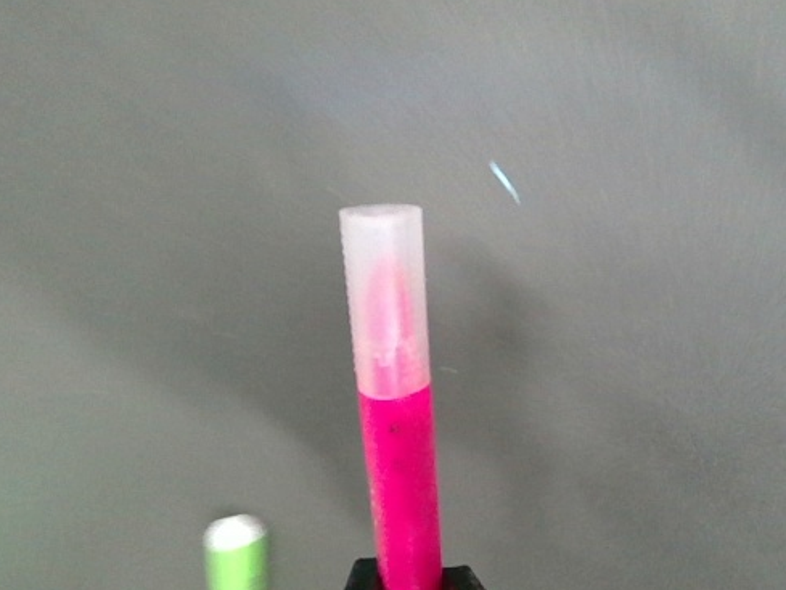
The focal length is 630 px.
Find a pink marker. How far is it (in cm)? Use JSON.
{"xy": [381, 235], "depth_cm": 10.9}
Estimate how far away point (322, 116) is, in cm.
16.7
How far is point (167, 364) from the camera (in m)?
0.216
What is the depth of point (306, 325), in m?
0.196
